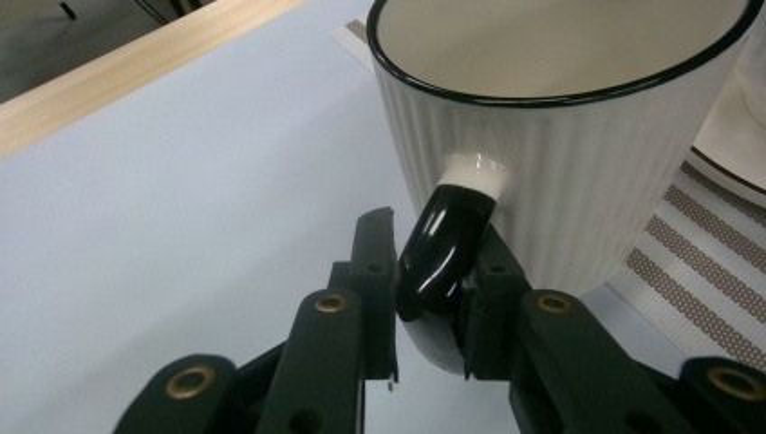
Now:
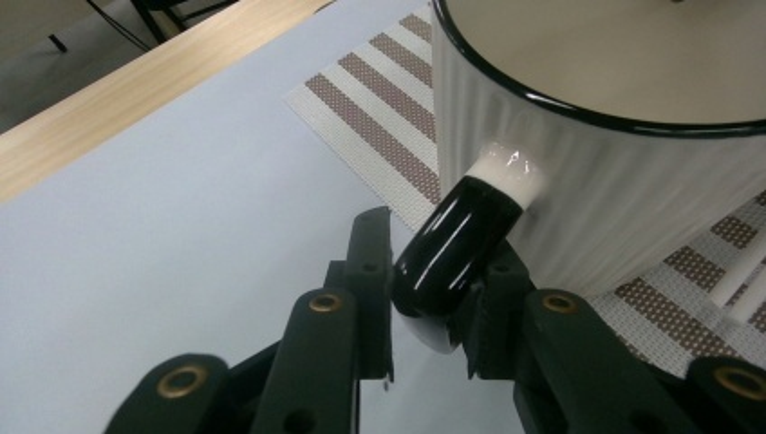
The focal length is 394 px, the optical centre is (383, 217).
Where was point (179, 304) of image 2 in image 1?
[261, 161]
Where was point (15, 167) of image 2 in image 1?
[115, 82]
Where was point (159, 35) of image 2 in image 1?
[178, 6]
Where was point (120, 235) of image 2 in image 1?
[213, 121]
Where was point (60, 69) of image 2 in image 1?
[69, 36]
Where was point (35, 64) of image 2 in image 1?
[44, 29]
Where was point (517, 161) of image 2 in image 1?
moved
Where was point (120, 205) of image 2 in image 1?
[211, 102]
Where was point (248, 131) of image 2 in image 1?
[303, 57]
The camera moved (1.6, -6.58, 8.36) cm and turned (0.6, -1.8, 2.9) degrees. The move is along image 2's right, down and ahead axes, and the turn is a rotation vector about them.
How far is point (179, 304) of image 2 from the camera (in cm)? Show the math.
Same point in image 1: (261, 161)
Lens distortion: small
Corrected for the turn = (261, 161) rotated by (-0.6, 1.8, -2.9) degrees = (272, 172)
Parallax in y = 172 - 304 = -132 px
Pixels from centre = 172 - 217 = -45 px
Depth = (focal length * move down - pixels from centre * move ahead) / parallax = (394 * (-6.58) - (-45) * 8.36) / (-132) = (-2592.52 - (-376.2)) / (-132) = -2216.32 / (-132) = 16.8 cm
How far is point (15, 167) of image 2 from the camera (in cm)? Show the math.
Same point in image 1: (115, 82)
Lens distortion: small
Corrected for the turn = (115, 82) rotated by (-0.6, 1.8, -2.9) degrees = (127, 102)
Parallax in x = 127 - 15 = 112 px
Pixels from centre = 127 - 383 = -256 px
Depth = (focal length * move right - pixels from centre * move ahead) / parallax = (394 * 1.6 - (-256) * 8.36) / 112 = (630.4 - (-2140.16)) / 112 = 2770.56 / 112 = 24.7 cm
